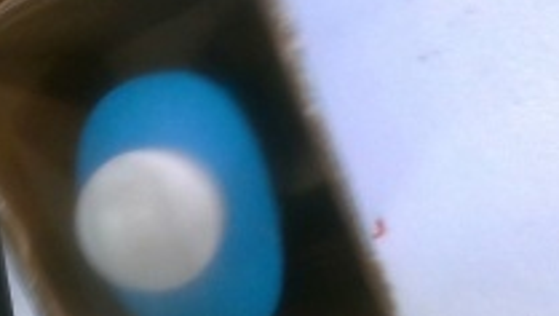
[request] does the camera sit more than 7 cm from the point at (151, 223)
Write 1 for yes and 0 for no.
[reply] 1
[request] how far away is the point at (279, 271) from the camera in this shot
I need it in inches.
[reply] Estimated at 6.7 in.
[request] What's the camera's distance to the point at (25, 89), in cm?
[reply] Looks like 20.7 cm.
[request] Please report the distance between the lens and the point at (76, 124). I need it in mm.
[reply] Somewhere near 240 mm.
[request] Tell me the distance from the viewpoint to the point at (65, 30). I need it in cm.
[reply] 20.9 cm, roughly.
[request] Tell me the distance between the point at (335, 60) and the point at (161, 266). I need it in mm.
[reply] Approximately 207 mm.
